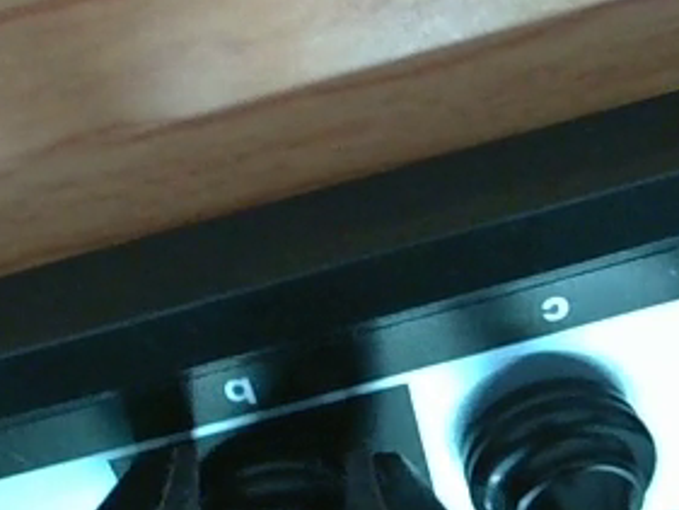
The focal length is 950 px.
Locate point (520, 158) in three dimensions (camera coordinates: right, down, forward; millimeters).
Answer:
(18, -10, 96)

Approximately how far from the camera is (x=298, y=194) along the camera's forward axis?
102 millimetres

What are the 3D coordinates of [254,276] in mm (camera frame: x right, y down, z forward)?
(-8, 2, 90)

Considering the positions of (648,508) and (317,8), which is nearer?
(317,8)

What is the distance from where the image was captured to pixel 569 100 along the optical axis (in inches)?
3.96

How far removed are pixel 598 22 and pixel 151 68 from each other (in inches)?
1.77

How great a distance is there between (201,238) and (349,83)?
2.2 centimetres

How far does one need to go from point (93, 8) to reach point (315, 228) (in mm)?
30

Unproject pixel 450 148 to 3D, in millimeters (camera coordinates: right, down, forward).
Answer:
(12, -11, 102)

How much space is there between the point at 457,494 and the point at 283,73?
0.05 metres

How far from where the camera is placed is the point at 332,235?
9.3 centimetres

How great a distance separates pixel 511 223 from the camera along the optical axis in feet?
0.29

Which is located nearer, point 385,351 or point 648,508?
point 385,351

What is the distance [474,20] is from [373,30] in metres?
0.01

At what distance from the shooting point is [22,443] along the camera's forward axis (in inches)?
3.69

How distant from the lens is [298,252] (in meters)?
0.09

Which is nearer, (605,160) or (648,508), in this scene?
(605,160)

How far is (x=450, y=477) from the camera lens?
4.18 inches

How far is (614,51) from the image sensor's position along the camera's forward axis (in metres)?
0.10

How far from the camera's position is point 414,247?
0.293ft

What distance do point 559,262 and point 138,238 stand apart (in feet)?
0.14
